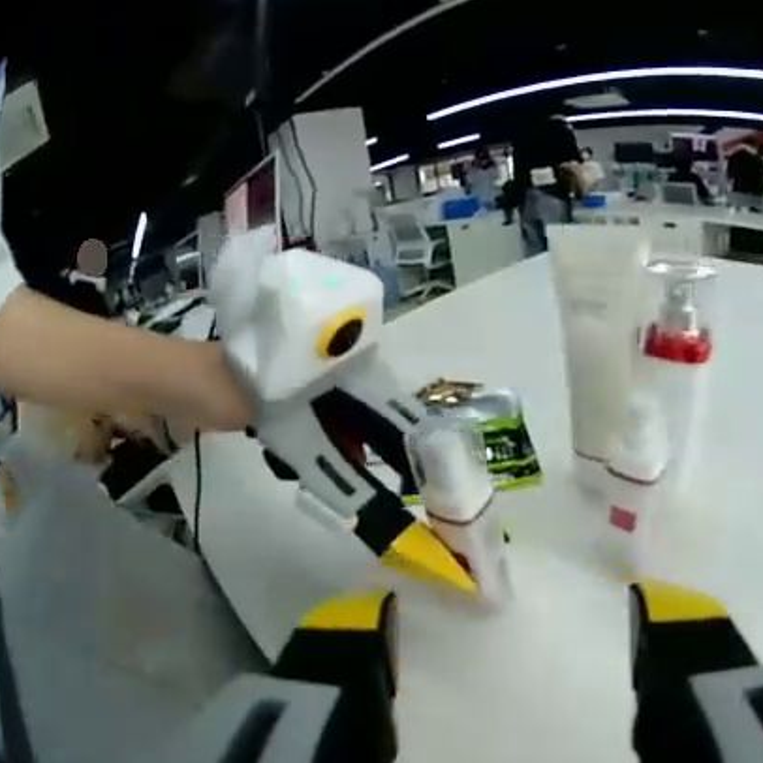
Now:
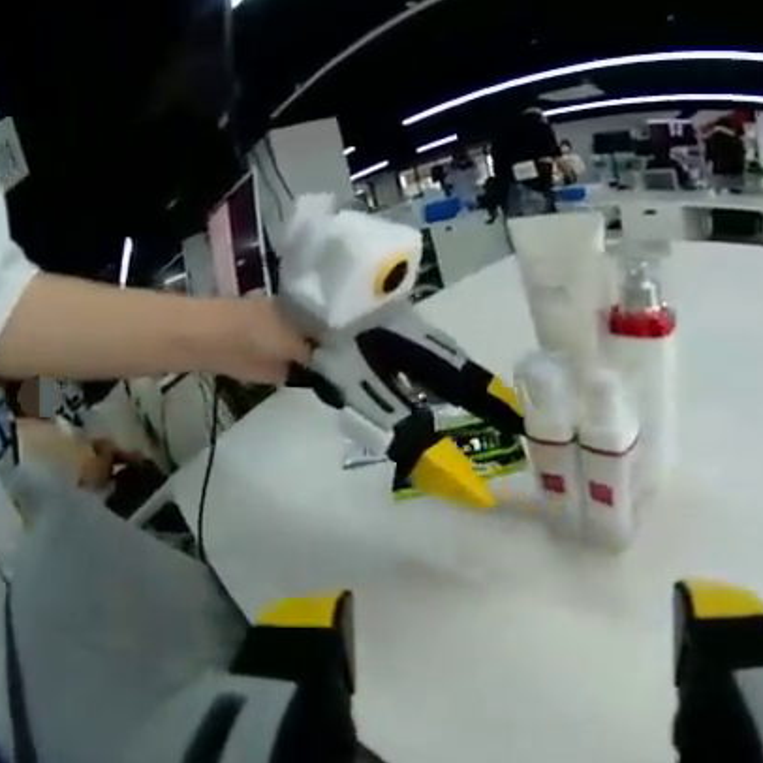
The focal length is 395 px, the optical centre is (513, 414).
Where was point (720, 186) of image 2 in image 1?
[740, 205]
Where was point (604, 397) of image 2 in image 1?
[634, 421]
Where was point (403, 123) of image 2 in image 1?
[427, 117]
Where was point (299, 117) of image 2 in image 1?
[324, 104]
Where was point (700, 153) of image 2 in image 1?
[720, 169]
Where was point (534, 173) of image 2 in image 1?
[552, 179]
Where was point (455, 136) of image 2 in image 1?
[478, 135]
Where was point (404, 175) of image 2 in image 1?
[424, 170]
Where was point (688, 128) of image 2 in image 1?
[712, 144]
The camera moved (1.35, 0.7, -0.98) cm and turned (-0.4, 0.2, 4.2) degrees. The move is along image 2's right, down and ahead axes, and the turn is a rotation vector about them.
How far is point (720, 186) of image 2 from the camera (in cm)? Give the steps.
In image 1: (740, 205)
Lens distortion: too large to triangulate
Depth by eye ≈ 257.0 cm
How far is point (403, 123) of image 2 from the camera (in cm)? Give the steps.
In image 1: (427, 117)
Lens distortion: too large to triangulate
Depth by eye ≈ 409.7 cm
